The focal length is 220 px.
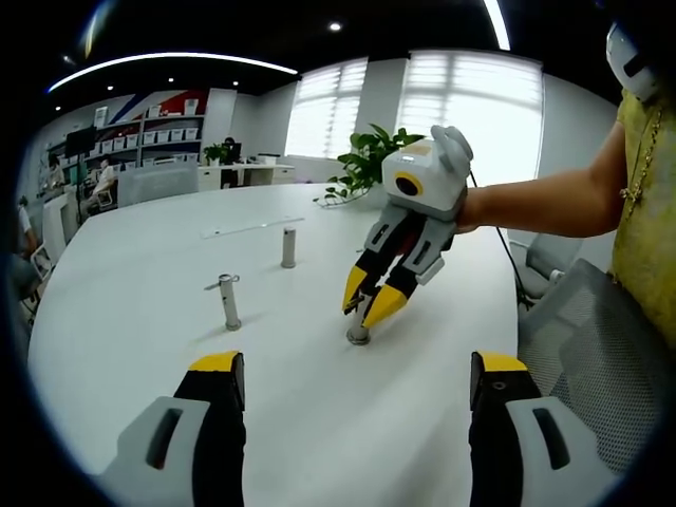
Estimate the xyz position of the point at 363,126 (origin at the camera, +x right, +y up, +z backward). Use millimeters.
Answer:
(130, 1789, -2673)

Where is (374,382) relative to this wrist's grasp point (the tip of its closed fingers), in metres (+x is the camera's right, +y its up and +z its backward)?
(0.015, -0.058, -0.067)

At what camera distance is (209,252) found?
1.142ft

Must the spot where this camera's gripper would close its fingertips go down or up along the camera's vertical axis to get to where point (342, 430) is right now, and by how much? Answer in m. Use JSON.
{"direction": "down", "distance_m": 0.075}

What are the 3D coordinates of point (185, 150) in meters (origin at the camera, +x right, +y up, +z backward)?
(-3.559, 2.248, -3.286)

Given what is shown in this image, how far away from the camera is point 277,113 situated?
379.9 cm

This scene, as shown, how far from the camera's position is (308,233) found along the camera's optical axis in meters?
0.509

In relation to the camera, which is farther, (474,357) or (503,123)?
(503,123)

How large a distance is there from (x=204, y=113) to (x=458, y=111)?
190.10 inches

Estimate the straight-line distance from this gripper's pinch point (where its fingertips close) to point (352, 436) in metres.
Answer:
0.080

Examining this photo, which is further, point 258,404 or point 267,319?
point 267,319

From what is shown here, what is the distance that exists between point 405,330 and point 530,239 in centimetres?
225.7

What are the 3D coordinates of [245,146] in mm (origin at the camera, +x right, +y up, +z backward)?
(-2634, 2688, -4457)

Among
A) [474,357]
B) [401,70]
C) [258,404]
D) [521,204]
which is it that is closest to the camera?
[474,357]

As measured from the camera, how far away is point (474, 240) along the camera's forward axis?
2.428 ft

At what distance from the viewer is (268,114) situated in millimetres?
3971

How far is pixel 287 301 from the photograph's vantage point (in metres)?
0.274

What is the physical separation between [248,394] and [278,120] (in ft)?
16.215

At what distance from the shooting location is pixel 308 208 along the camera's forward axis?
0.734m

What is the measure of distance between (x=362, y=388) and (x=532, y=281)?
1.579m

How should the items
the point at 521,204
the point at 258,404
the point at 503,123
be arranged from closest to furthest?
the point at 258,404
the point at 521,204
the point at 503,123

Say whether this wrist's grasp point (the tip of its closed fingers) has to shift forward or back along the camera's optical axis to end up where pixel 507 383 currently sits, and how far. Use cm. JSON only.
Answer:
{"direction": "back", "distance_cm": 5.0}

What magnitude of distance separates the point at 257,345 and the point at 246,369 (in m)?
0.031

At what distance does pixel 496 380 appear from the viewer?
0.070 metres

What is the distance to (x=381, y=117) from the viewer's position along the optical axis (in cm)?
247.7

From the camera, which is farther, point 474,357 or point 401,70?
point 401,70

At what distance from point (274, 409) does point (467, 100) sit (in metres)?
2.798
